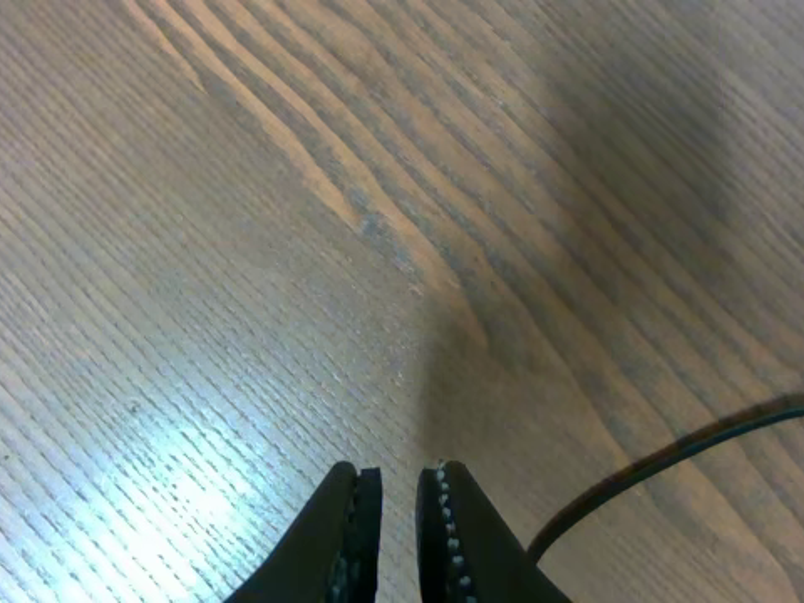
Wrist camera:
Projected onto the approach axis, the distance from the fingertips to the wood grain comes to 4 inches.
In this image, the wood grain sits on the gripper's left.
